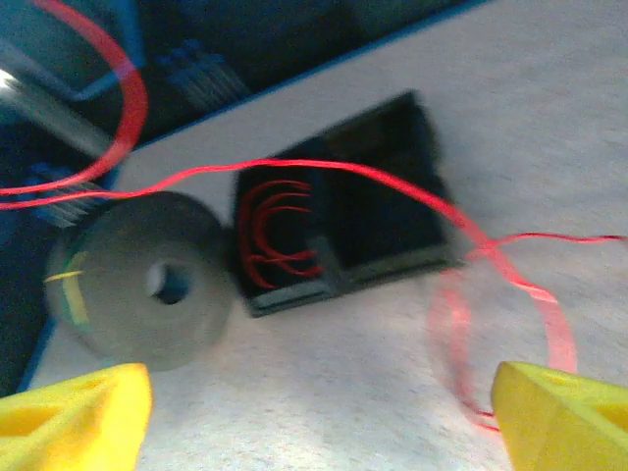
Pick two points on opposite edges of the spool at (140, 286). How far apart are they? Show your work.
Actual size ≈ 18.2 cm
Edge pixels: (125, 201), (155, 371)
Apparent size = sqrt((155 - 125)^2 + (371 - 201)^2) = 173 px
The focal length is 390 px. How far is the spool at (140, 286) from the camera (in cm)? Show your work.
Depth = focal length * actual size / apparent size = 390 * 18.2 / 173 = 41.0 cm
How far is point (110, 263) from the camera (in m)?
0.370
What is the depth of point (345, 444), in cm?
34.8
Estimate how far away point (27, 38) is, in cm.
68.9
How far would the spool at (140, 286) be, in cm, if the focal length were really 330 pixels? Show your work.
Depth = focal length * actual size / apparent size = 330 * 18.2 / 173 = 34.7 cm
